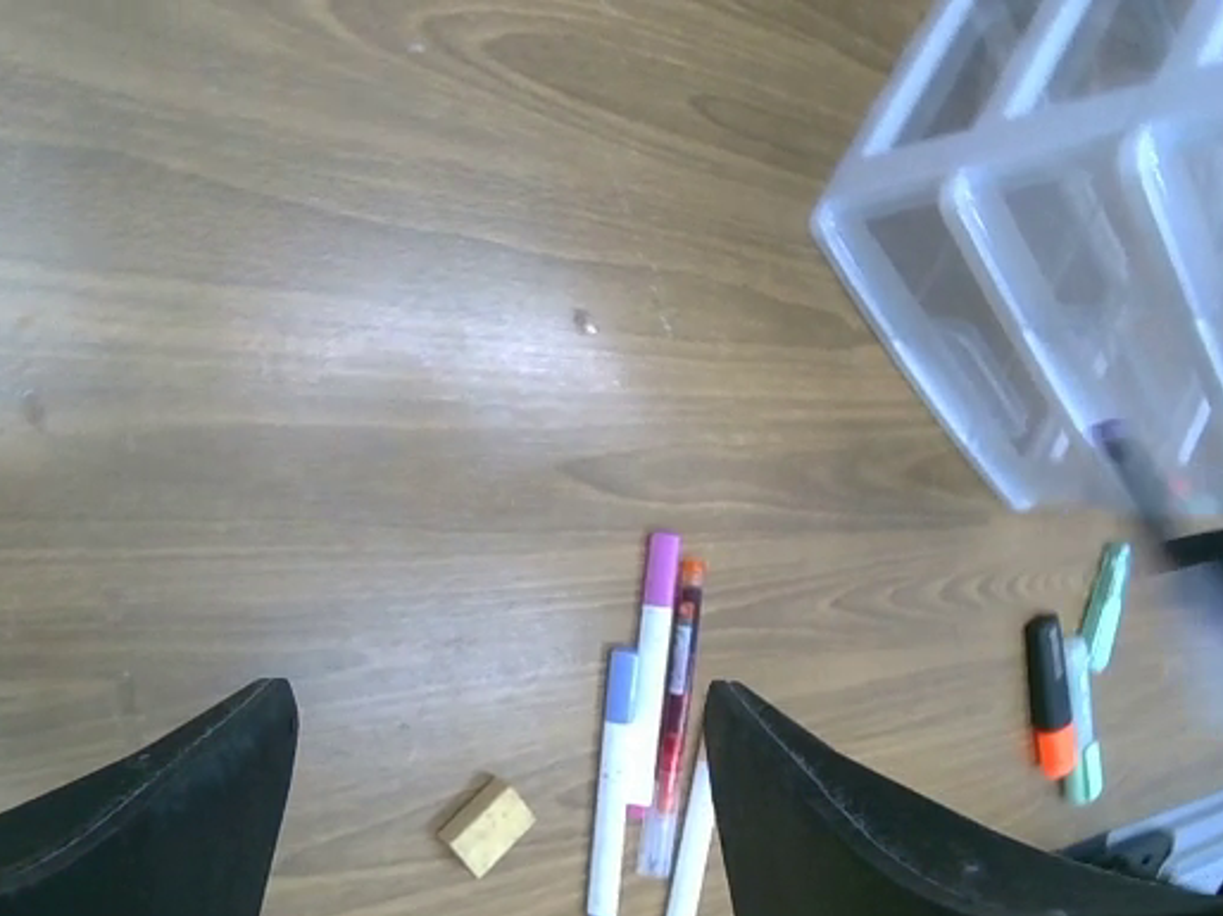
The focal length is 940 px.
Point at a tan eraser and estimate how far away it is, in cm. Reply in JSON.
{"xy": [496, 819], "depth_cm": 35.6}
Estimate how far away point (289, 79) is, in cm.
28.6
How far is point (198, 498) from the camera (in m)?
0.291
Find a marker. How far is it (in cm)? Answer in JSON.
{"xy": [607, 850], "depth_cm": 39.5}
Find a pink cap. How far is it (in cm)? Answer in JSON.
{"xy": [665, 546], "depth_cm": 38.6}
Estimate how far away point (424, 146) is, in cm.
31.3
